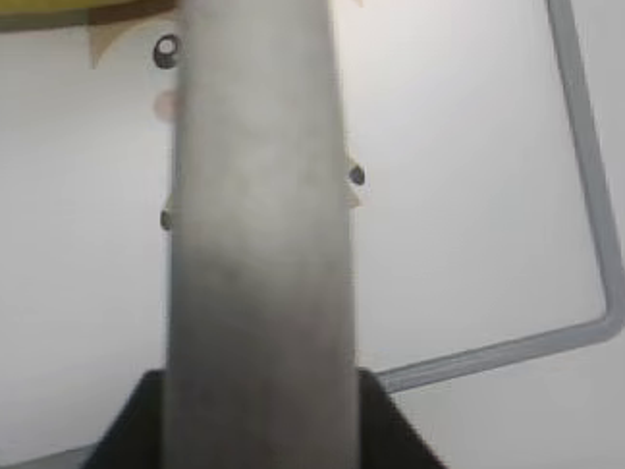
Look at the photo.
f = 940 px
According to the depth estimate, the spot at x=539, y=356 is 312 mm from the camera.
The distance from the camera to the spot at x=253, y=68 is 93 mm.
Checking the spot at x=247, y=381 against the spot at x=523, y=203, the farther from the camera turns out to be the spot at x=523, y=203.
